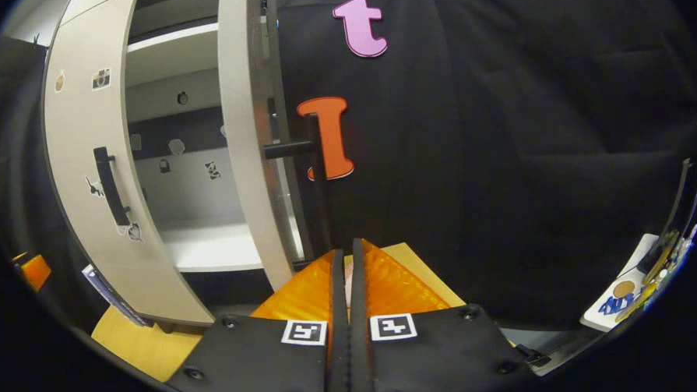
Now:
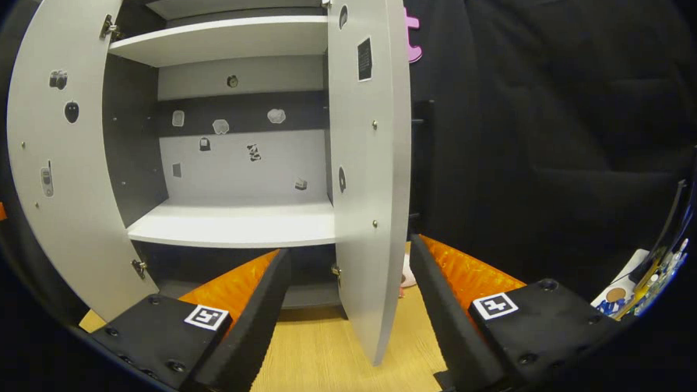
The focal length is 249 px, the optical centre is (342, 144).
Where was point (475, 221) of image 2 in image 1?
[465, 217]
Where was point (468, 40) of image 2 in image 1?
[437, 27]
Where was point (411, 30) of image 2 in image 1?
[373, 22]
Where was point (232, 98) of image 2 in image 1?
[183, 116]
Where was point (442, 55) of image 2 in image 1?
[410, 45]
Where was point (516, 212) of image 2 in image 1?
[508, 205]
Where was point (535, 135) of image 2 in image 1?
[520, 122]
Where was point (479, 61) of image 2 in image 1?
[451, 47]
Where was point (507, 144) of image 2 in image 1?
[490, 134]
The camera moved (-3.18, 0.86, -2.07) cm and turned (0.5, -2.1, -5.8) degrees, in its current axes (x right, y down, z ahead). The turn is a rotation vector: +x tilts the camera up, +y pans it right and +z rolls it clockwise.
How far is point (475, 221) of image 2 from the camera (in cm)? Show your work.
In image 1: (465, 217)
Lens distortion: too large to triangulate
Depth by eye ≈ 40.3 cm
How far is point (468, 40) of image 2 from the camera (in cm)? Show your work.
In image 1: (437, 27)
Lens distortion: too large to triangulate
Depth by eye ≈ 36.8 cm
